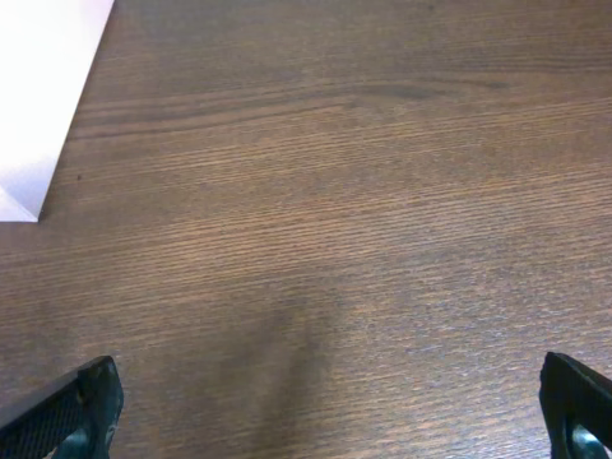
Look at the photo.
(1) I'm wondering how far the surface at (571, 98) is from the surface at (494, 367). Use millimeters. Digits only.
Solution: 179
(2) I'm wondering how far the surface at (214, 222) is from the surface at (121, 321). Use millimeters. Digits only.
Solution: 63
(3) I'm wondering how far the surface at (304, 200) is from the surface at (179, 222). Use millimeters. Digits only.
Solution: 65
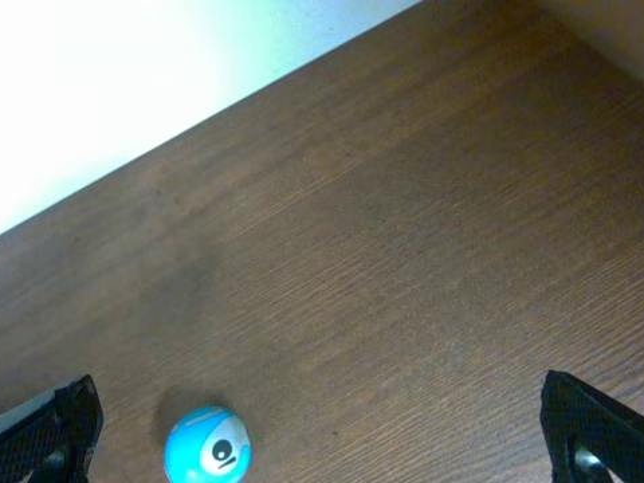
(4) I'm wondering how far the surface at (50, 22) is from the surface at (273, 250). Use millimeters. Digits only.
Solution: 249
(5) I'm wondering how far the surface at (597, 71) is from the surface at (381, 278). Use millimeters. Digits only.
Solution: 294
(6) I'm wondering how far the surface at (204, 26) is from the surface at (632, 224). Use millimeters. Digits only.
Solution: 401
